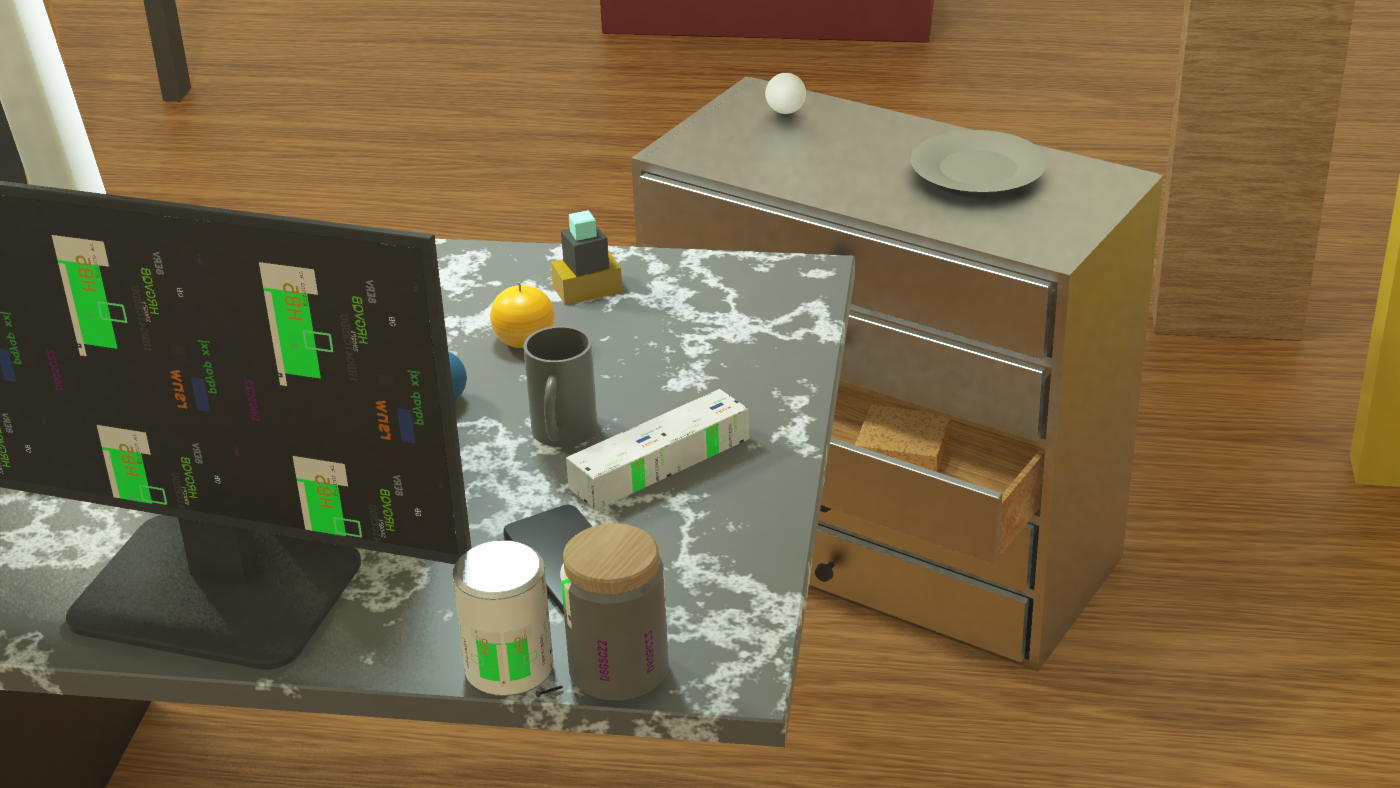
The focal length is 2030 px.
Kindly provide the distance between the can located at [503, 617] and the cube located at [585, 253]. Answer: The distance from the can located at [503, 617] to the cube located at [585, 253] is 2.1 feet.
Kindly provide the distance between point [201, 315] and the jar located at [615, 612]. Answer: The distance from point [201, 315] to the jar located at [615, 612] is 1.3 feet.
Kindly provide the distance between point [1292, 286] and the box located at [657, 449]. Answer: The distance from point [1292, 286] to the box located at [657, 449] is 6.2 feet.
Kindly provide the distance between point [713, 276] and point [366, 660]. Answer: The distance from point [713, 276] to point [366, 660] is 2.3 feet.
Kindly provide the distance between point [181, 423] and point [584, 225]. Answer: The distance from point [181, 423] to point [584, 225] is 2.0 feet.
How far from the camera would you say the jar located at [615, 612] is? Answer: The distance from the camera to the jar located at [615, 612] is 5.2 feet.
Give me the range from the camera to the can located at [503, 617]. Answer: The can located at [503, 617] is at a depth of 5.3 feet.
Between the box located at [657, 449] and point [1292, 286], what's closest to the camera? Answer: Depth-wise, of the box located at [657, 449] and point [1292, 286], the nearer is the box located at [657, 449].
